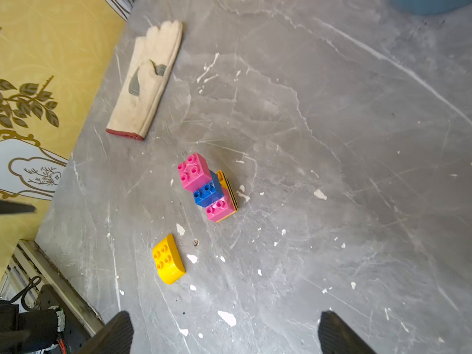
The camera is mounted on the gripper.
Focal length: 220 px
Is the four-studded pink brick located at (195,176) more than 20 mm in width?
yes
Is the yellow brick located at (169,265) small enough across to fit a 66 mm opening?
yes
ok so the blue lego brick located at (208,194) and the yellow brick located at (169,265), which one is further away from the camera in this shot
Use a full sentence.
As for the blue lego brick located at (208,194) and the yellow brick located at (169,265), the farther away is the yellow brick.
